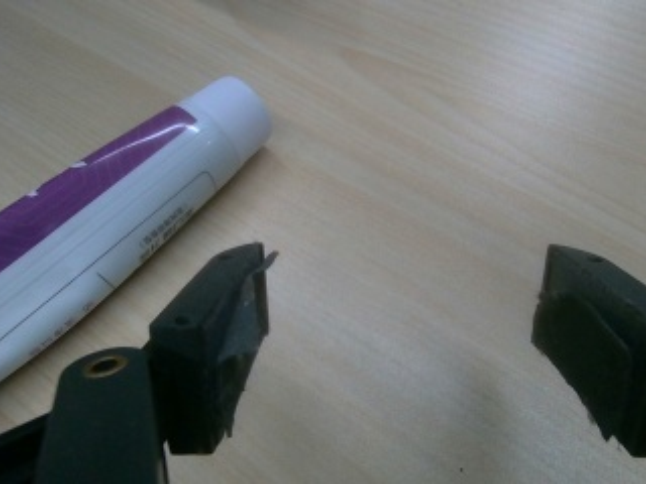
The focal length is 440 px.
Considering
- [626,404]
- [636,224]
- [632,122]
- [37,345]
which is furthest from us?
[632,122]

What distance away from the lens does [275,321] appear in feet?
0.457

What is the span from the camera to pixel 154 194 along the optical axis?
0.452 ft

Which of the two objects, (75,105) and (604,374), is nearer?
(604,374)

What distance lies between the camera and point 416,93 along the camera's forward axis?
0.189 m

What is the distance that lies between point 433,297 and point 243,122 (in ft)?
0.282

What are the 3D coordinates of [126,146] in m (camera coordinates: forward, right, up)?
(0.138, -0.059, 0.029)

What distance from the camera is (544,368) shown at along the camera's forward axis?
0.127 m

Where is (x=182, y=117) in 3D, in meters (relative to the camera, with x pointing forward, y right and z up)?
(0.142, -0.043, 0.039)

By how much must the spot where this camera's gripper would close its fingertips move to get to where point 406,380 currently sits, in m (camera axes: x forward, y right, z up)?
(0.017, 0.006, -0.034)

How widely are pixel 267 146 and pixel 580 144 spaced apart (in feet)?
0.417

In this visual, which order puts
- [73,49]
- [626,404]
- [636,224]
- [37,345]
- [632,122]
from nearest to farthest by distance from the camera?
1. [626,404]
2. [37,345]
3. [636,224]
4. [632,122]
5. [73,49]

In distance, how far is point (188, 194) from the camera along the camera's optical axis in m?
0.144

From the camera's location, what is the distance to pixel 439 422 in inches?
4.77

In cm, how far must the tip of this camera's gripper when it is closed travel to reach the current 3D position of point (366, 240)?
4.2

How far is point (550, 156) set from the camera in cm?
16.8

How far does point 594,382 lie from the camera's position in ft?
0.242

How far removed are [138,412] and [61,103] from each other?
0.182 meters

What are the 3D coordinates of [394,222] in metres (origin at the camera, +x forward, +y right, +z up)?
(0.156, 0.026, 0.007)

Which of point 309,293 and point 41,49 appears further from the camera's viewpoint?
point 41,49

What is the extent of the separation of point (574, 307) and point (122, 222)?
12.1 cm

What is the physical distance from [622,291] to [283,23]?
0.665 feet

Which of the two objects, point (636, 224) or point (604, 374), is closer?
point (604, 374)

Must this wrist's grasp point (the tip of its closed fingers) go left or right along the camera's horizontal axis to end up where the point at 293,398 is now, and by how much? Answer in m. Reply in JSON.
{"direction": "left", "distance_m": 0.027}

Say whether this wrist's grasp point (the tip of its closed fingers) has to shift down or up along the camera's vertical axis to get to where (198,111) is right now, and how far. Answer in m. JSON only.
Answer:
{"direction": "up", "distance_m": 0.048}

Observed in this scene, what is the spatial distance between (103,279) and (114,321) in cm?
1.6

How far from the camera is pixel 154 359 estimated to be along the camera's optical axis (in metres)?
0.068
